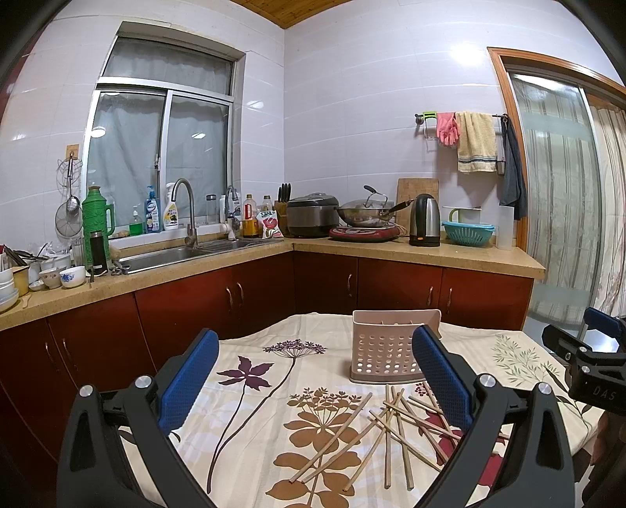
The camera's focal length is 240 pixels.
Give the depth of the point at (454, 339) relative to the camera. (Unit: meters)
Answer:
~0.586 meters
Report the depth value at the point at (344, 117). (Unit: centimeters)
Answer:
~148.0 centimeters
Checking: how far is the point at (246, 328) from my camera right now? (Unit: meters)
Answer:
~0.989 meters
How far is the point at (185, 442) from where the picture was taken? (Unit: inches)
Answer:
~10.9 inches
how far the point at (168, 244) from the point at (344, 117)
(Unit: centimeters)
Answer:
~142.8 centimeters
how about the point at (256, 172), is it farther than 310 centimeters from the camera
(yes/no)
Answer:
no
